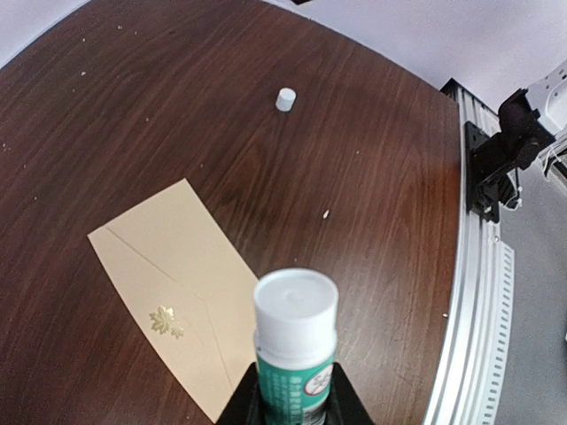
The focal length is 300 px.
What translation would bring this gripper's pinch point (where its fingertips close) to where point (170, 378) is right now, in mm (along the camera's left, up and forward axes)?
(100, -76, 116)

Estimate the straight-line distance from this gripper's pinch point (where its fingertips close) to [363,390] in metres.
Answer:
0.201

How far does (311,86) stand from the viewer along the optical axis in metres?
0.381

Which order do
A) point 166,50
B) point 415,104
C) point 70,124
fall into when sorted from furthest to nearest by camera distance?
point 415,104, point 166,50, point 70,124

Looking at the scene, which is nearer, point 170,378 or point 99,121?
point 170,378

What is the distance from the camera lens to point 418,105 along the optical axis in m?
0.442

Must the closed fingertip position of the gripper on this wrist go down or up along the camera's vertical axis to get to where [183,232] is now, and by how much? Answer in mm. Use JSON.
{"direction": "up", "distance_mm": 43}

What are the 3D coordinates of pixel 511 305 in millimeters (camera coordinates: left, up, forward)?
(-318, -122, 339)

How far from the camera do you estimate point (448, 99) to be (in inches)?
19.18

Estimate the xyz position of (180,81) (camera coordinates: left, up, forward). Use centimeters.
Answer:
(13.7, 17.2, 32.4)

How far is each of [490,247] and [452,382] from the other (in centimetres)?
20.2

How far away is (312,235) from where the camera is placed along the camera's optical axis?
0.967 feet

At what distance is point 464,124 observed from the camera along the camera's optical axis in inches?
18.27

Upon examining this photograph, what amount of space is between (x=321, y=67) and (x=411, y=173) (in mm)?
204

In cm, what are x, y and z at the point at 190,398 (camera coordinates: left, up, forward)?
(8.3, -14.7, 20.7)

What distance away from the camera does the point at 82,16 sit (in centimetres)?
33.0

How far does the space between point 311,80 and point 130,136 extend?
25.2 centimetres

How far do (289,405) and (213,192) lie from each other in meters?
0.244

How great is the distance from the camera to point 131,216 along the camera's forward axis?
0.815 ft

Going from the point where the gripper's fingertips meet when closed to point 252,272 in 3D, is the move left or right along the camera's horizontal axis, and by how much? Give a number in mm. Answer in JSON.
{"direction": "left", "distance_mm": 36}

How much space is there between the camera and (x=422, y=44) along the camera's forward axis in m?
0.485

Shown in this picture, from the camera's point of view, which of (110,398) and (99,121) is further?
(99,121)

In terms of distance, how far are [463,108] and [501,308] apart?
38.3 centimetres

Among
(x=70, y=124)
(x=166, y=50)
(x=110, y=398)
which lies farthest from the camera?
(x=166, y=50)

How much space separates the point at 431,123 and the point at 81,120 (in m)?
0.495

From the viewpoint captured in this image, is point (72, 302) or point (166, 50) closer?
point (72, 302)

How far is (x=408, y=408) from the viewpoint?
251 mm
